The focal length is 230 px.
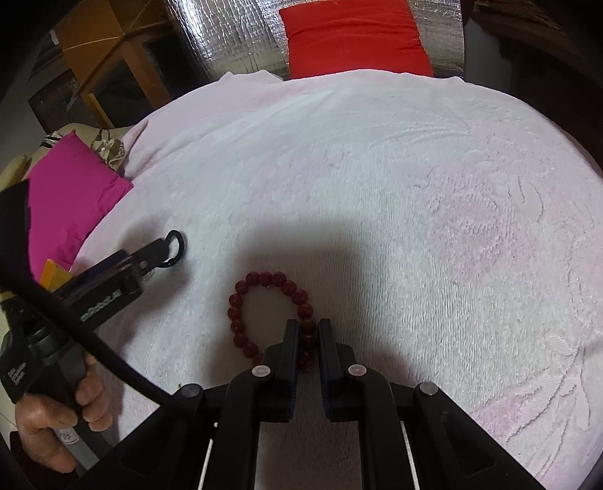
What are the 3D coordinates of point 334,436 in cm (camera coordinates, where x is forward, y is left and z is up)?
(9.2, -1.5, -8.5)

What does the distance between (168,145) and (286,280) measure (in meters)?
0.469

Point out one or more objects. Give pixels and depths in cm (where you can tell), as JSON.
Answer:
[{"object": "pale pink towel", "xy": [415, 189], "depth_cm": 15.6}, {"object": "red bead bracelet", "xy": [238, 298]}]

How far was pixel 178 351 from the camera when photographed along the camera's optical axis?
14.2 cm

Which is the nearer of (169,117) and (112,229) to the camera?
(112,229)

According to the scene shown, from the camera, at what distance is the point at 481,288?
0.107 meters

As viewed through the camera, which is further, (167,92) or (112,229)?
(167,92)

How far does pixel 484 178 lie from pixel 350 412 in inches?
7.99

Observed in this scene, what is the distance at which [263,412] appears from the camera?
64mm

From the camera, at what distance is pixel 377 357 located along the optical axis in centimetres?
10.8

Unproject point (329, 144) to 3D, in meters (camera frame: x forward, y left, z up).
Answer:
(0.211, -0.024, 0.123)

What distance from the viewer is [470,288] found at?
4.32 inches

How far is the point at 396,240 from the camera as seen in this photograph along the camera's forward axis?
139 mm

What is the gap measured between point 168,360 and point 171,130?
492mm

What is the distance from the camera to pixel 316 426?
0.097 meters

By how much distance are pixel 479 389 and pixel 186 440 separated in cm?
12.9

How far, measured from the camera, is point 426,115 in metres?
0.214

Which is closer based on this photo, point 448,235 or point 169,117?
point 448,235
